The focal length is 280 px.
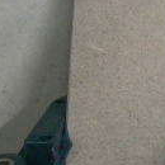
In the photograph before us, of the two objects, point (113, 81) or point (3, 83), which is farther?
point (3, 83)

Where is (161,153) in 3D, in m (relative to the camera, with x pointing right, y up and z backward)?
(0.023, -0.020, -0.076)

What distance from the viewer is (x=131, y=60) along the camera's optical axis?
94 millimetres

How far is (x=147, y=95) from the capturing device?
0.087 meters

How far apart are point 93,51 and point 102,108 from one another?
0.85 inches

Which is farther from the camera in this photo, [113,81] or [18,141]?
[18,141]

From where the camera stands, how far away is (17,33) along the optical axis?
0.120 meters

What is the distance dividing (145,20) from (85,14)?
2.3cm

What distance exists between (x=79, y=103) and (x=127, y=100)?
0.049ft

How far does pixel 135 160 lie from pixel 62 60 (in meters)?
0.059

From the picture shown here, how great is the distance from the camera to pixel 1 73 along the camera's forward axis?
11.3 centimetres

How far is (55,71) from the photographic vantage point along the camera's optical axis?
0.117 meters

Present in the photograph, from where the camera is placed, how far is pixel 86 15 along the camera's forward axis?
10.3 cm

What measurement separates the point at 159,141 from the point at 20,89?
0.059 metres

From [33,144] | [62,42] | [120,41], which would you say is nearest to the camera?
[33,144]

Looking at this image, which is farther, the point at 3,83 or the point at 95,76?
the point at 3,83

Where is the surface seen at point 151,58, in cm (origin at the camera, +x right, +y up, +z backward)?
(2.4, 0.8, -9.6)

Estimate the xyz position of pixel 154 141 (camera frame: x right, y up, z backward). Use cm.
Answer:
(2.1, -1.7, -7.8)

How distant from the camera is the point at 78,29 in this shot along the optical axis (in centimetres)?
9.8

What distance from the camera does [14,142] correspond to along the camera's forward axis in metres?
0.114

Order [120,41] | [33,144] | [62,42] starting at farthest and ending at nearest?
[62,42]
[120,41]
[33,144]

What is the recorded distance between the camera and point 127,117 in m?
0.082
